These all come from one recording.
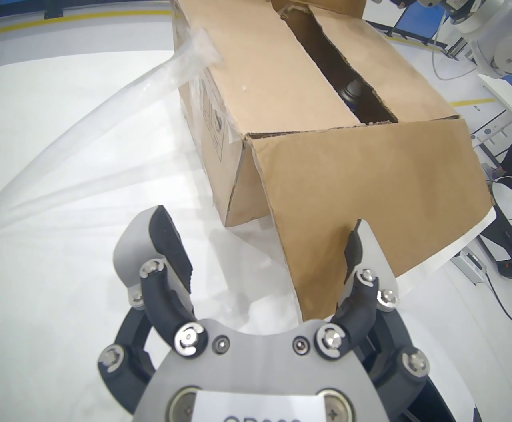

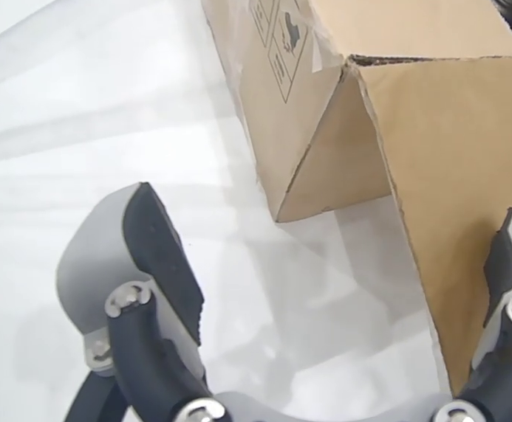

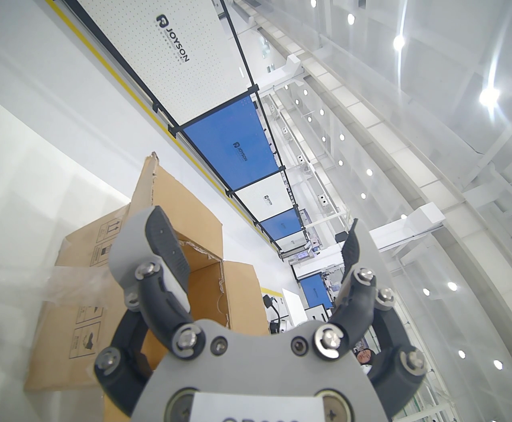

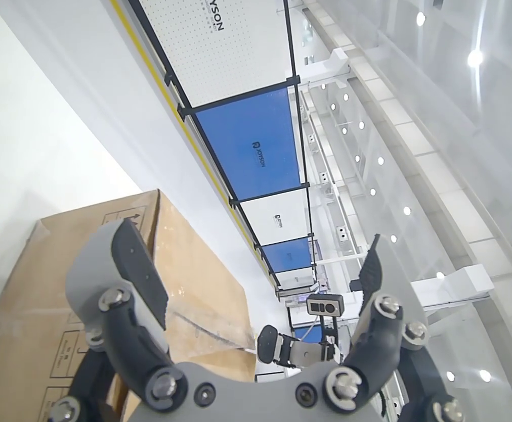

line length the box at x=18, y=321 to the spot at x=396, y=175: 777.3 cm.
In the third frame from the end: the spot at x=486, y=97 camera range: 12.4 cm.
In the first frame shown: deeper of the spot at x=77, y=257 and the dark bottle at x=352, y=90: The dark bottle at x=352, y=90.
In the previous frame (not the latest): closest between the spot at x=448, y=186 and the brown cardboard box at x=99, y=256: The brown cardboard box at x=99, y=256.
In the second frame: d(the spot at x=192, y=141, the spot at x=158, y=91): 5.3 cm.
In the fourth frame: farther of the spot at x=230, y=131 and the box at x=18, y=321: The spot at x=230, y=131.
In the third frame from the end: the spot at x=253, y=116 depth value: 24.7 cm.
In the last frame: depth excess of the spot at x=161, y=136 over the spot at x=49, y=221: 167.8 cm.
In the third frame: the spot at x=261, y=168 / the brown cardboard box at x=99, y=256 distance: 308.6 cm.
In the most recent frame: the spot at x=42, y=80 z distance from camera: 31.9 cm.
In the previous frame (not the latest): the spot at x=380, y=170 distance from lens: 566.7 cm.
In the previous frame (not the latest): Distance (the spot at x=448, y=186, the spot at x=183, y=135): 631.4 cm.
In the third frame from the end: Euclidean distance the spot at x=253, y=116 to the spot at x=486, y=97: 15.6 cm.
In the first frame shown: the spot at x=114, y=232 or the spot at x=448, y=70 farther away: The spot at x=448, y=70.
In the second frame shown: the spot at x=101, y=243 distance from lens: 9.6 cm.
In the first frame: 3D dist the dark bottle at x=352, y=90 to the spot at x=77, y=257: 41.7 cm.
